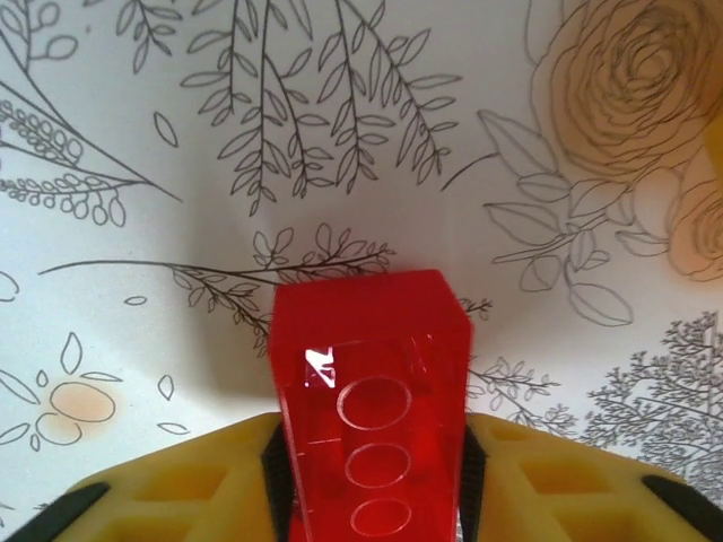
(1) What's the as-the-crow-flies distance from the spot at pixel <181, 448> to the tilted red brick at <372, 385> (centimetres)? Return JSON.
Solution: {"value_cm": 3.4}
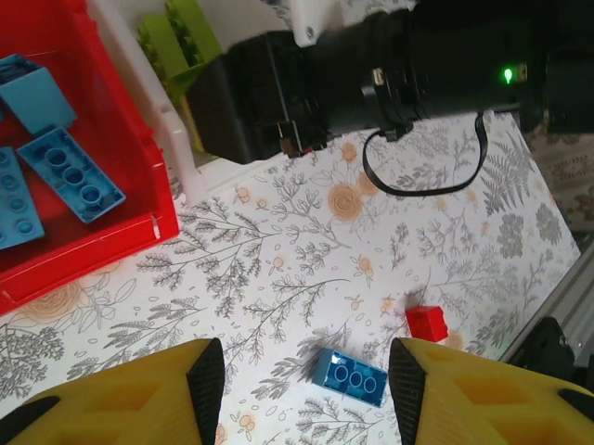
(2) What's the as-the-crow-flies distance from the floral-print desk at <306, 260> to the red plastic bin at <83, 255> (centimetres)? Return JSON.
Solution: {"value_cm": 18.2}
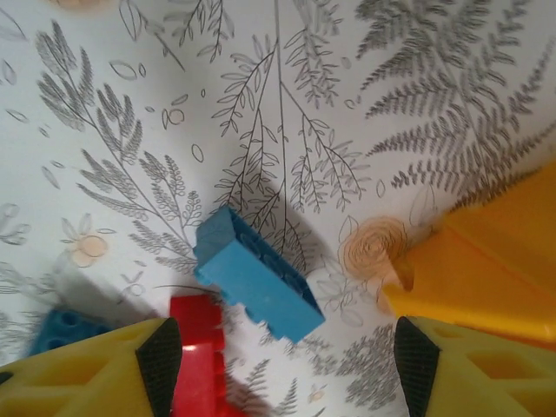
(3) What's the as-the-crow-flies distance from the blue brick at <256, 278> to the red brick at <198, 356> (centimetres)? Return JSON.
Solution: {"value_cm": 4.6}
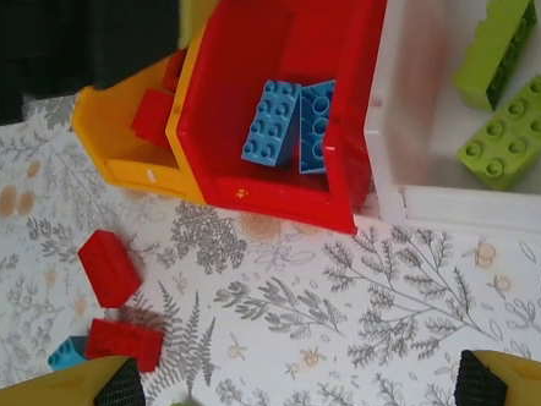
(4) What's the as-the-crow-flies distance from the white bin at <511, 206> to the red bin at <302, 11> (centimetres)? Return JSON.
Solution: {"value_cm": 22.8}
